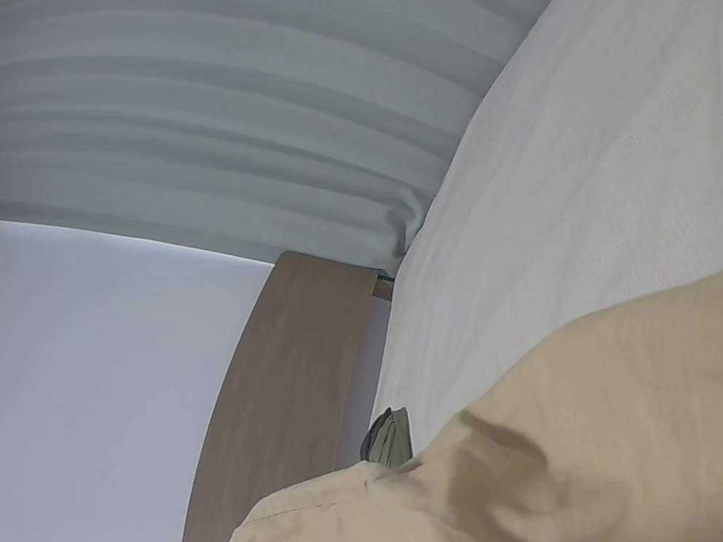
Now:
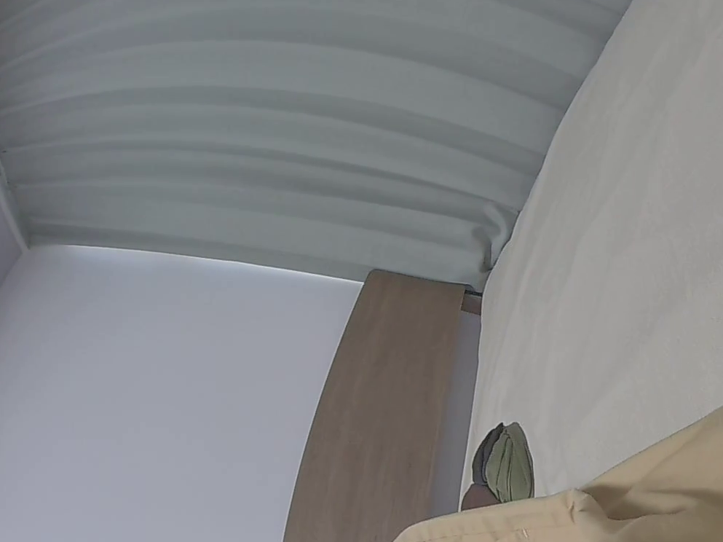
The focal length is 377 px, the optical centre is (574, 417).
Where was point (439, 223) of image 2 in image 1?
[353, 205]
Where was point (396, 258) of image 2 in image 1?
[309, 240]
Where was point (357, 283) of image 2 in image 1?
[267, 265]
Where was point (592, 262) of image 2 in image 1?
[471, 242]
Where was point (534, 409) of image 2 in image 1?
[417, 392]
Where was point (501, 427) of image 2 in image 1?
[388, 413]
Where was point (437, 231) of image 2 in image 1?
[351, 213]
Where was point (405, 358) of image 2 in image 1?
[312, 343]
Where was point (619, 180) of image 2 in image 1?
[504, 160]
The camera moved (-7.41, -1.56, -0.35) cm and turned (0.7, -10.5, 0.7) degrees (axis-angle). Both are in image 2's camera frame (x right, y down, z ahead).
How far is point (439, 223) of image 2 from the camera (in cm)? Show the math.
In image 1: (353, 205)
Lens distortion: too large to triangulate
Depth by eye ≈ 117.3 cm
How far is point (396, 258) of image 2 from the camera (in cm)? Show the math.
In image 1: (309, 240)
Lens distortion: too large to triangulate
Depth by eye ≈ 124.4 cm
